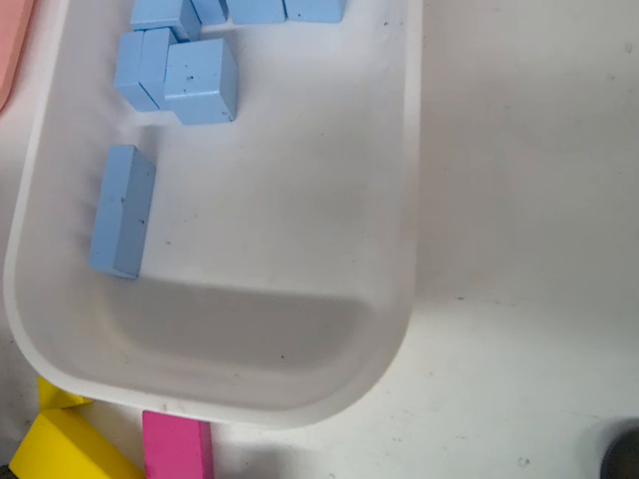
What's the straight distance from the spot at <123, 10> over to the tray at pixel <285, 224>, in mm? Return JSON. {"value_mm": 144}
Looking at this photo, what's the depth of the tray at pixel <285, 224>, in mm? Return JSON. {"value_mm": 250}
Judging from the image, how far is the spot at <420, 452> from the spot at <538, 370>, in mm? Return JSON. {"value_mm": 58}
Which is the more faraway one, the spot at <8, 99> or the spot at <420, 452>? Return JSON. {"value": "spot at <8, 99>"}
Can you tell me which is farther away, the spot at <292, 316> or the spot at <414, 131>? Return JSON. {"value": "spot at <292, 316>"}
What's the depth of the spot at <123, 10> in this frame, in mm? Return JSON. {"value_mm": 257}
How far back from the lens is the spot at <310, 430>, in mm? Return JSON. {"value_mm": 228}
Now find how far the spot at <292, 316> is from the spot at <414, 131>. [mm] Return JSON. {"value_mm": 98}
